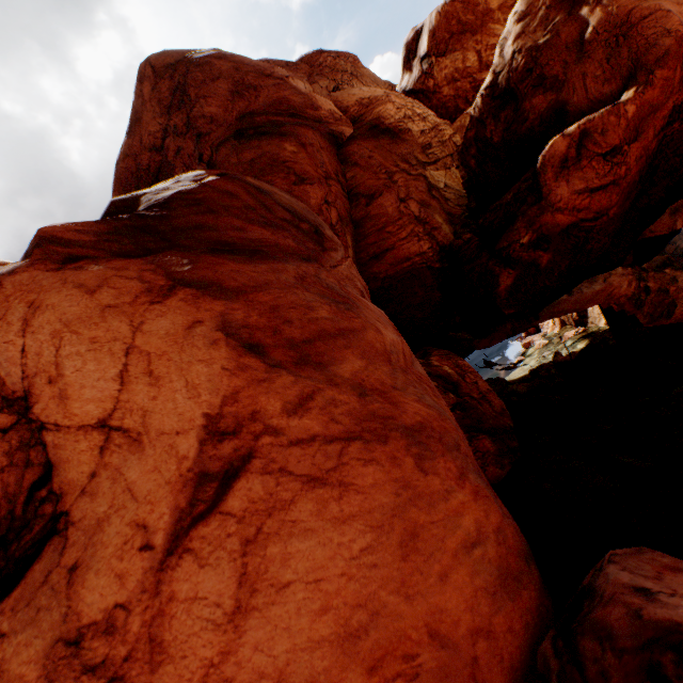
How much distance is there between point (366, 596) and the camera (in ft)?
18.7

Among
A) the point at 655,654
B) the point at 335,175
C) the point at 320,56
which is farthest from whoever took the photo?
the point at 320,56

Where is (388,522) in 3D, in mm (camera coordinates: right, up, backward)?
(876, -3335, -6297)

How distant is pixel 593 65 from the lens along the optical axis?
42.0 feet

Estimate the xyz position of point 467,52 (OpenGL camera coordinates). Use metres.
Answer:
(9.91, 22.61, -26.75)

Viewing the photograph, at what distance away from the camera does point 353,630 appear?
5.50m

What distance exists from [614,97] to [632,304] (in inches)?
360

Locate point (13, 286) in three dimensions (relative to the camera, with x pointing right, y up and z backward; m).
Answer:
(-7.23, 1.21, -7.53)

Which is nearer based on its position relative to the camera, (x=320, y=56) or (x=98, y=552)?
(x=98, y=552)

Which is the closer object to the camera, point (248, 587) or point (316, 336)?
point (248, 587)

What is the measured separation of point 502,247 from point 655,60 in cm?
734

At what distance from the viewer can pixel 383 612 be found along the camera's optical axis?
225 inches

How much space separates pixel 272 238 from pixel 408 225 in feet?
37.1

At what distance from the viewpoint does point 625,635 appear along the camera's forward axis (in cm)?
551

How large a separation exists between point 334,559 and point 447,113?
116 ft

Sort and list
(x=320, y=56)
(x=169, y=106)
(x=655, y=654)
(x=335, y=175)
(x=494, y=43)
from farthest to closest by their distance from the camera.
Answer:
(x=320, y=56) > (x=494, y=43) > (x=169, y=106) > (x=335, y=175) > (x=655, y=654)

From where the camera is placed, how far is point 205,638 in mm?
5020

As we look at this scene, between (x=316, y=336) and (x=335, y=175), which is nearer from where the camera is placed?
(x=316, y=336)

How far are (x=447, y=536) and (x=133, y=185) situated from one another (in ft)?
104

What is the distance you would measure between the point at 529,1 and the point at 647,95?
6950 millimetres

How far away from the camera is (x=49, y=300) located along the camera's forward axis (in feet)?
23.4

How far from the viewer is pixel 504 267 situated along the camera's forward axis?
53.0 feet

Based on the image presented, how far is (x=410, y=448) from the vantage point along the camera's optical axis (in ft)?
23.5
